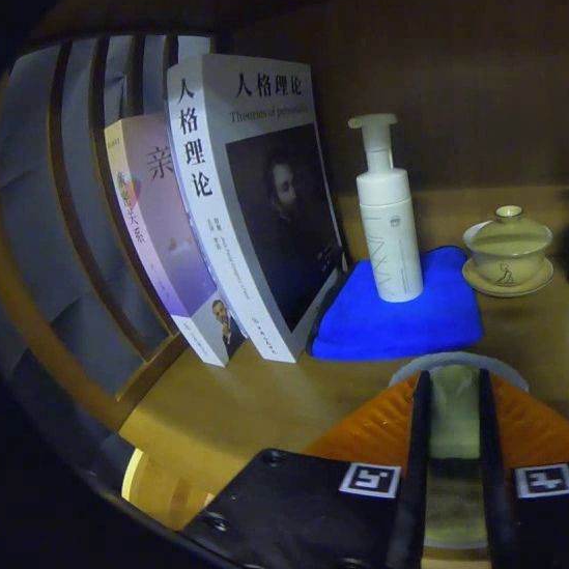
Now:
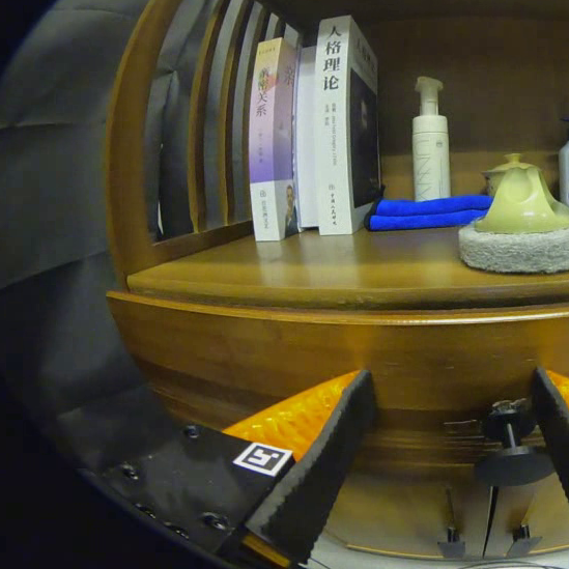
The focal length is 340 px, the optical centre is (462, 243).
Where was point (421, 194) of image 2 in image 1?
[381, 284]
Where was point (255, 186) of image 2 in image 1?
[174, 318]
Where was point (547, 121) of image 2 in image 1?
[565, 143]
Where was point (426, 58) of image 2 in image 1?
[383, 53]
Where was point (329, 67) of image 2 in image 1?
[192, 158]
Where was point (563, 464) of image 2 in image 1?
on the gripper
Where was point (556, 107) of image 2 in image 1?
out of view
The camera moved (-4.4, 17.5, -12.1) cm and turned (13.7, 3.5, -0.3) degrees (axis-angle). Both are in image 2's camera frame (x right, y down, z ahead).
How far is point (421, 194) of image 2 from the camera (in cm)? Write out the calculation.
Same point in image 1: (381, 284)
Lens distortion: too large to triangulate
Depth by eye ≈ 39.0 cm
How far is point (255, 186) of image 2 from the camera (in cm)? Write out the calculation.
Same point in image 1: (174, 318)
Lens distortion: too large to triangulate
Depth by eye ≈ 27.9 cm
